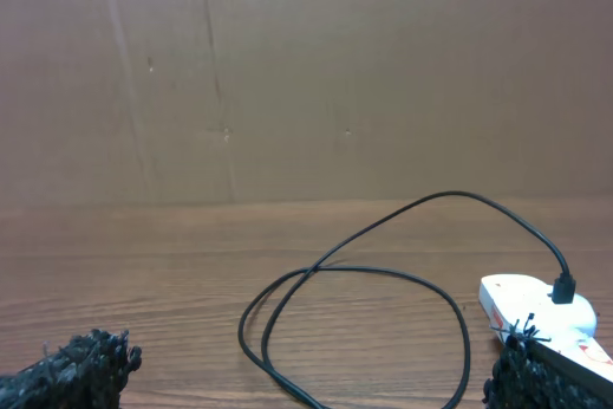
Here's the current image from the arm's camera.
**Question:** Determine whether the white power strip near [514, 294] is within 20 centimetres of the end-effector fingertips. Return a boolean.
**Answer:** false

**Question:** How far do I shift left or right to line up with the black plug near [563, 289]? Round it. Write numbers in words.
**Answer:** right: nineteen centimetres

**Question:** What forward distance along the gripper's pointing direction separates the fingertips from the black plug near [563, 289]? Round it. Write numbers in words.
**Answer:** seventeen centimetres

